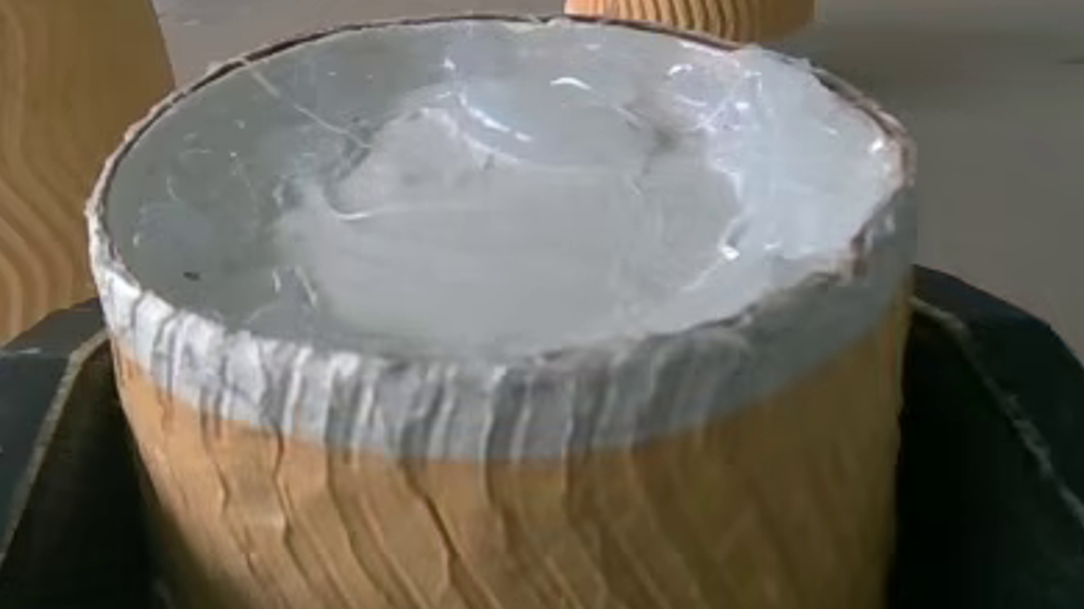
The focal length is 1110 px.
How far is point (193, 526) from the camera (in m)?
0.068
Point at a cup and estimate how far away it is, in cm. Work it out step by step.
Location: (504, 318)
Opposite edges: (145, 463), (893, 463)
Apparent size = 893 - 145 = 748 px
Real size ≈ 4.7 cm
Distance from the camera = focal length * real size / apparent size = 1110 * 4.7 / 748 = 7.0 cm
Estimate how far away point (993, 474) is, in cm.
6.7
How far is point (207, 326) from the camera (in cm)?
6.4
